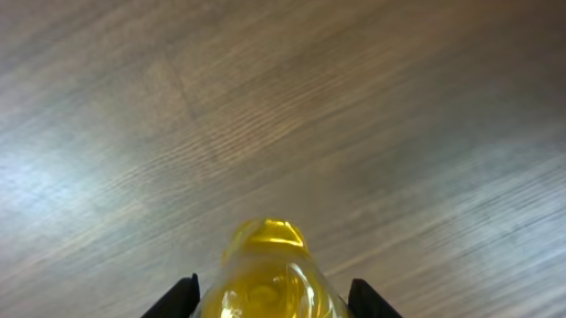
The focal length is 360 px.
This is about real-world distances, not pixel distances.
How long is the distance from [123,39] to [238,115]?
0.106m

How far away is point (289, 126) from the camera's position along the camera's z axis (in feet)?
0.944

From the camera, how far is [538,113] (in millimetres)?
287

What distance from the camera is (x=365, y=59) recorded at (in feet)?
0.915

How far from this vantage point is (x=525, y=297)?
31.4 centimetres

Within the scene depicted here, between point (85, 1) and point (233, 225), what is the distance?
0.210 metres

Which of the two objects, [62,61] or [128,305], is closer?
[62,61]

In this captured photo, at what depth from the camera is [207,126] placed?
28.7cm

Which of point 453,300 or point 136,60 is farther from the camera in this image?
point 453,300

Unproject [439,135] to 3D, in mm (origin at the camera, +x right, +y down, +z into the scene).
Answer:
(125, -19, 289)

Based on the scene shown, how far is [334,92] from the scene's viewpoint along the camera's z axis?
283mm

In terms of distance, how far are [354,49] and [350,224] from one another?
0.465ft

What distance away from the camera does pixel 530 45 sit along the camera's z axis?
0.278m

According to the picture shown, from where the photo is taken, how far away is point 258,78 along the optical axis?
0.922ft

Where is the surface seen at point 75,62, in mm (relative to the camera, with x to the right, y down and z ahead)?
(-163, -76, 277)

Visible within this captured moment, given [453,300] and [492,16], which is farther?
[453,300]

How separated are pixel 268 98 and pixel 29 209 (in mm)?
225

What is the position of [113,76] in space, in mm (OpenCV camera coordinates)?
(-134, -65, 280)

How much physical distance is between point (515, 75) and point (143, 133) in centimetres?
29.7

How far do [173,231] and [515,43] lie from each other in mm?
311

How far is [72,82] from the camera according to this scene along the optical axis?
280 mm
